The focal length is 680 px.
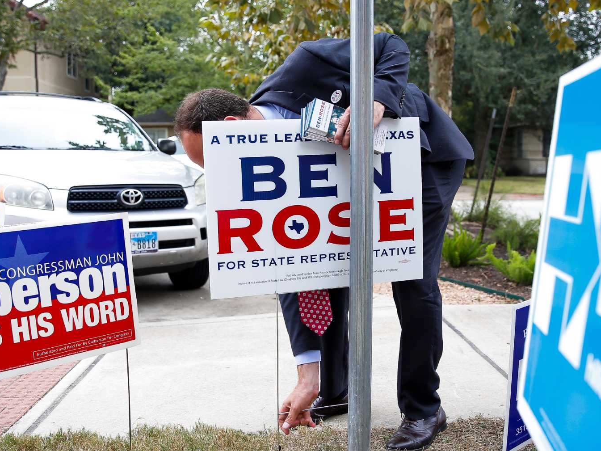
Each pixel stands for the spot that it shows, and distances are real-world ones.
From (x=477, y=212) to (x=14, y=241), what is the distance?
8.66m

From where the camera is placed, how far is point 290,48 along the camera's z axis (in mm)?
9050

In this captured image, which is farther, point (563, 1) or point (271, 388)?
point (563, 1)

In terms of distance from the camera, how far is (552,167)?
1.64 meters

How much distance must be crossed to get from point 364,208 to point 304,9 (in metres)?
5.63

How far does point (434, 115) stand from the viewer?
300cm

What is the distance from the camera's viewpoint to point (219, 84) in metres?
28.6

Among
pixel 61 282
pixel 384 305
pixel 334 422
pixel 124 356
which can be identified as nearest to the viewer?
pixel 61 282

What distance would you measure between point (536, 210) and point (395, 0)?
44.4ft

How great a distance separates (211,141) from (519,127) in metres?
36.4

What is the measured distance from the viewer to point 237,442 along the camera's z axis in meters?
2.84

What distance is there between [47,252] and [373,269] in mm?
1259

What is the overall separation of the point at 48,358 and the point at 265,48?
7773 mm

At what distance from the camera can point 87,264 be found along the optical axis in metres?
2.71

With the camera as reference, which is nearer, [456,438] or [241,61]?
[456,438]

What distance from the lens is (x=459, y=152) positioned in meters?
2.92

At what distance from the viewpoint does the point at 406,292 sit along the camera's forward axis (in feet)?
9.46

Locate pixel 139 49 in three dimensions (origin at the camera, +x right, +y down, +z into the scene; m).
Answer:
(-7.29, -7.98, 31.20)

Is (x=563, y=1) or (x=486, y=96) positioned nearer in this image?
(x=563, y=1)

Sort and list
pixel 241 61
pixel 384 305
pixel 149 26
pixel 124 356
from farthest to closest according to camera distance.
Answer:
pixel 149 26
pixel 241 61
pixel 384 305
pixel 124 356

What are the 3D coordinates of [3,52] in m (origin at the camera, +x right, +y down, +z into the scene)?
(-10.05, -5.86, 23.45)

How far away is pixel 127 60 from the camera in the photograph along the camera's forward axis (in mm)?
30470

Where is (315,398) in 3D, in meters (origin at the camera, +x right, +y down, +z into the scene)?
(0.07, 0.79, 3.12)
